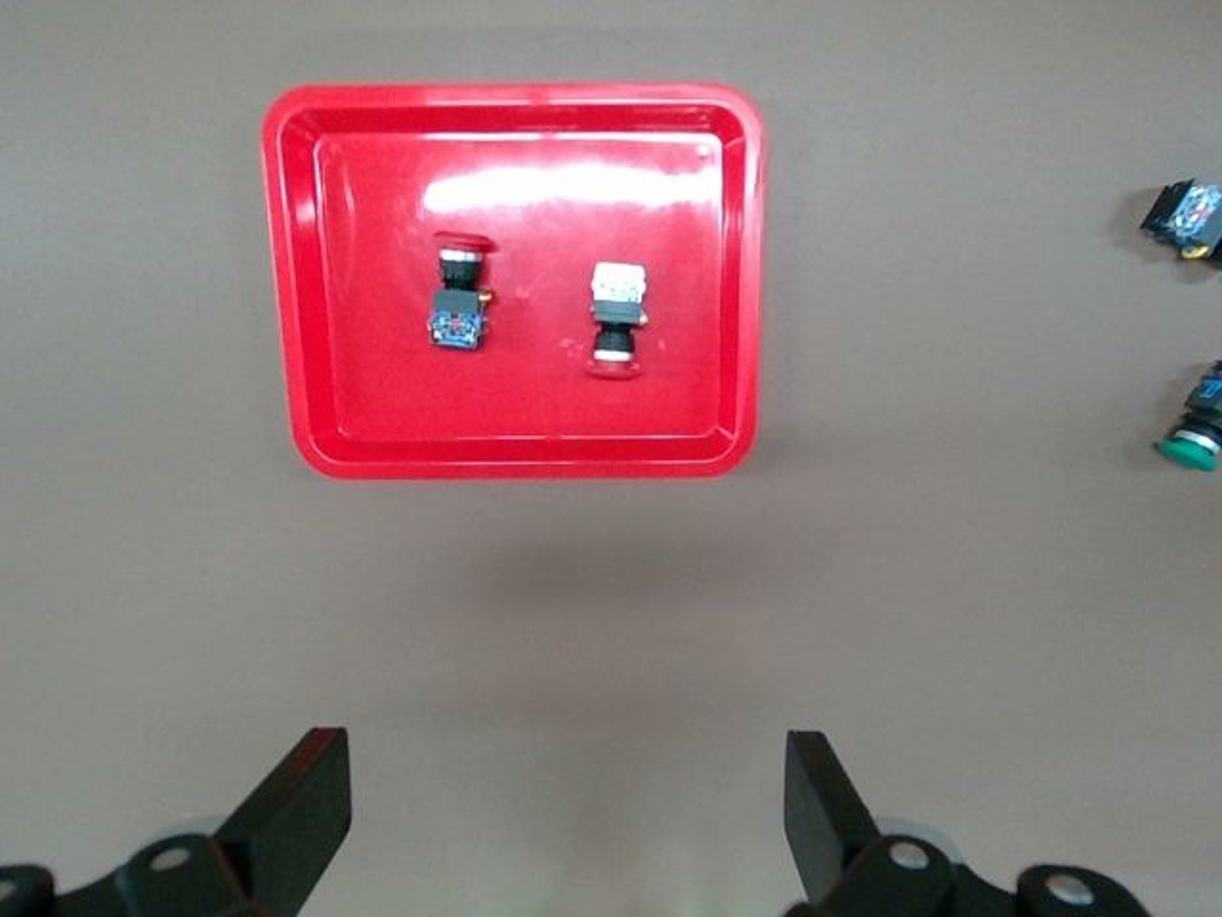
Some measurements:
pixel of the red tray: (382, 423)
